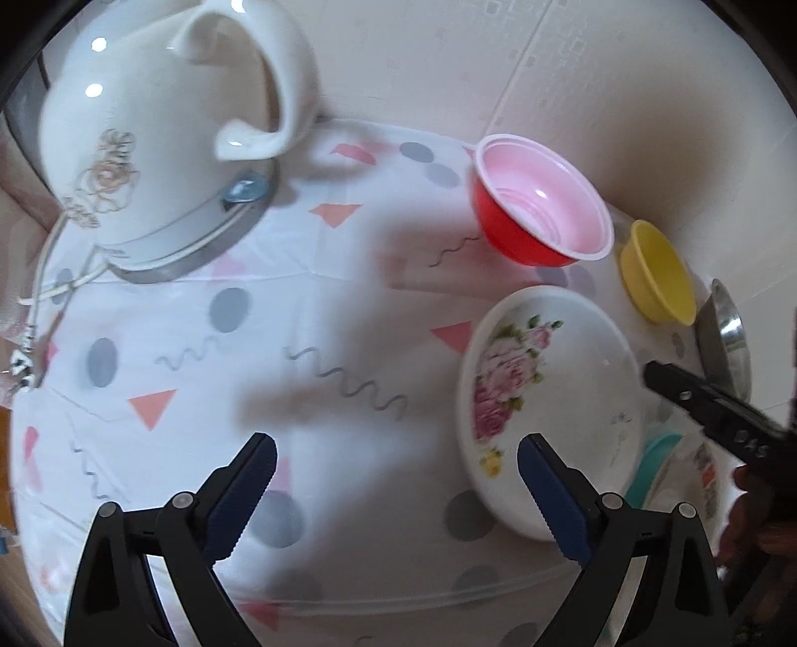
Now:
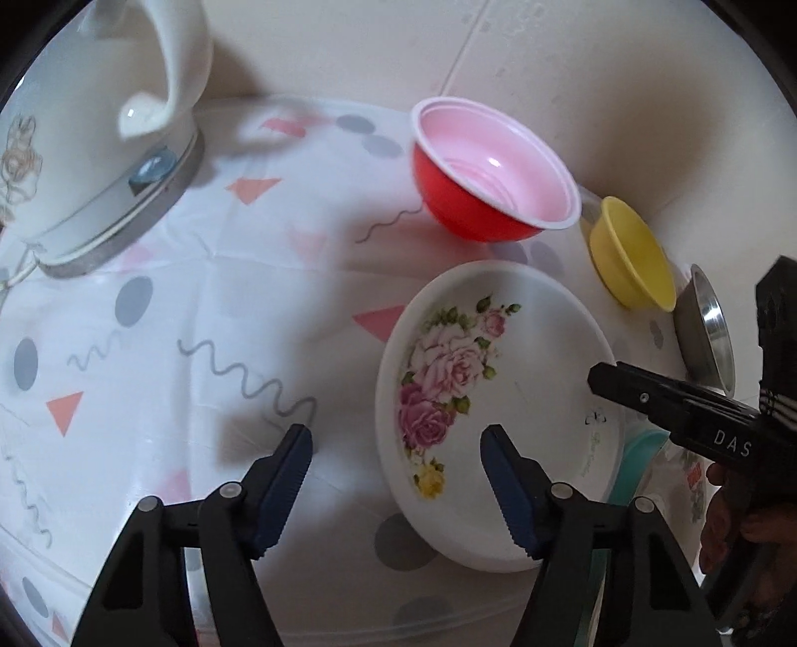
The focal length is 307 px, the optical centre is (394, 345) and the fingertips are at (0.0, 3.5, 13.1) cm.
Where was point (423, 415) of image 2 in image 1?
[488, 411]
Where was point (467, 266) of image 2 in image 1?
[524, 291]
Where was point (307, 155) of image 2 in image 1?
[379, 182]
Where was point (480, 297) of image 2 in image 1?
[531, 316]
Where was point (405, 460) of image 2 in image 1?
[476, 446]
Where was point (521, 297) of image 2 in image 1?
[564, 316]
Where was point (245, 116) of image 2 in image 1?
[313, 139]
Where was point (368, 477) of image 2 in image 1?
[446, 460]
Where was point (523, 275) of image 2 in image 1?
[566, 299]
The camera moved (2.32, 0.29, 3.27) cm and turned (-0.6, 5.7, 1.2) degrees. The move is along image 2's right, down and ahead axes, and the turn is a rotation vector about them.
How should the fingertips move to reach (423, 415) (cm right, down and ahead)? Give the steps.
In image 1: (488, 411)
Lens distortion: too large to triangulate
Depth by eye ≈ 13.3 cm
Right of the camera = (x − centre x) × depth ÷ focal length = (423 − 394) × 13.3 ÷ 307 = 1.3 cm
Down from the camera = (y − centre y) × depth ÷ focal length = (415 − 345) × 13.3 ÷ 307 = 3.0 cm
From the fingertips = (right, down, depth) − fingertips = (1.3, 3.0, 13.3) − (0.0, 3.5, 13.1) = (1.3, -0.5, 0.2) cm
Would the fingertips close on that exact spot? yes
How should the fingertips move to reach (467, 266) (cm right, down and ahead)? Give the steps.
In image 1: (524, 291)
Lens distortion: too large to triangulate
Depth by eye ≈ 13.8 cm
Right of the camera ≈ 3.4 cm
Down from the camera ≈ -3.7 cm
From the fingertips = (right, down, depth) − fingertips = (3.4, -3.7, 13.8) − (0.0, 3.5, 13.1) = (3.4, -7.2, 0.7) cm
Would the fingertips close on that exact spot? no
